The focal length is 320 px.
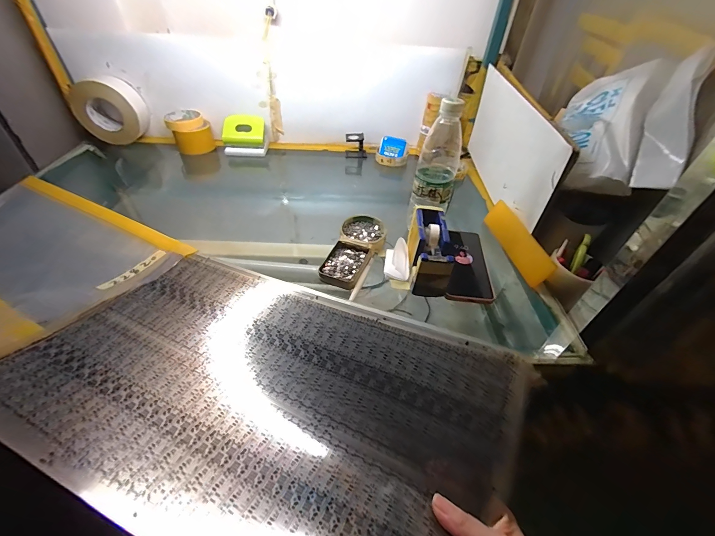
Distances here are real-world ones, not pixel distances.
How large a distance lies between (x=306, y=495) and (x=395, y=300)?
472mm

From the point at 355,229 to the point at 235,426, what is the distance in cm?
36.8

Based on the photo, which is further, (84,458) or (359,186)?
(359,186)

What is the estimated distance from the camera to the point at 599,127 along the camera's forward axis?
463 mm

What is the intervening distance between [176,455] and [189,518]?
59 mm

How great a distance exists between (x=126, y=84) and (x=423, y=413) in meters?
0.959

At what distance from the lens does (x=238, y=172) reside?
0.916 m

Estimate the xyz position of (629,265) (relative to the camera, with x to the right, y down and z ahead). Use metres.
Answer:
(0.323, -0.003, 0.381)

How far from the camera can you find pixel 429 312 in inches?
26.77

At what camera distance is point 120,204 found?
0.953 m

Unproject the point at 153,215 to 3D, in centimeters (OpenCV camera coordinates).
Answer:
(-62.7, -16.1, 98.7)

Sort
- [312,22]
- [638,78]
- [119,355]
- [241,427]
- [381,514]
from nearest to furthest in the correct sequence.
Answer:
[381,514]
[241,427]
[119,355]
[638,78]
[312,22]

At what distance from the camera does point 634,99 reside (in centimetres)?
44.4

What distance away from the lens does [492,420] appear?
30.9cm

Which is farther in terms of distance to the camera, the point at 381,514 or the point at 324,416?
the point at 324,416

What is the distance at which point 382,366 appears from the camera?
370mm

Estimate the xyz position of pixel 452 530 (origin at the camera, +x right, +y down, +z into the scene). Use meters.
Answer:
(0.079, 0.219, 0.268)

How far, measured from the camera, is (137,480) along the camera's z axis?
26.6 cm

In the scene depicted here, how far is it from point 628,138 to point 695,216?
19.4 centimetres

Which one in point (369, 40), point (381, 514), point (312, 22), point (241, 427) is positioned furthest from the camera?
point (369, 40)

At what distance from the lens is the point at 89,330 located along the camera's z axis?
0.402 metres

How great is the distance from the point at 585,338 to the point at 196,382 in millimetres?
511

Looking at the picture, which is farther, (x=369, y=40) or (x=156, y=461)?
(x=369, y=40)
